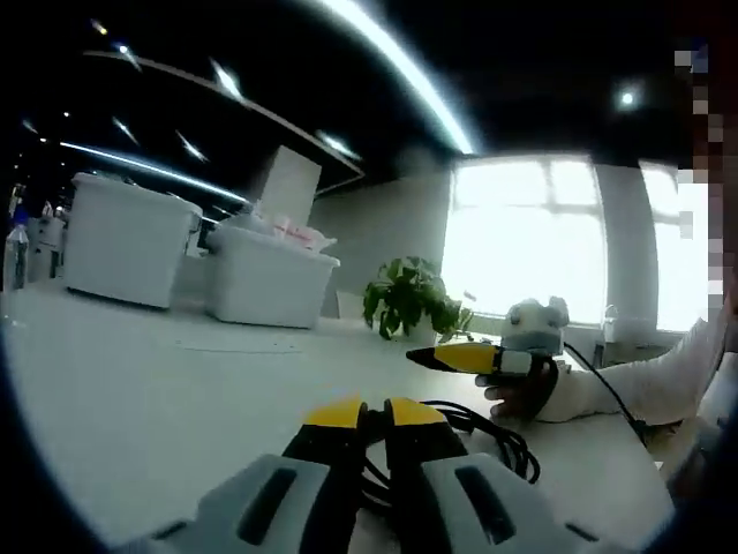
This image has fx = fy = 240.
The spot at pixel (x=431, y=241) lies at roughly 8.8 ft from the camera.
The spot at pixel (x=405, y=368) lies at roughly 1.5 ft from the camera.
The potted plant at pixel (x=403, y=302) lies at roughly 2.8 ft from the camera.
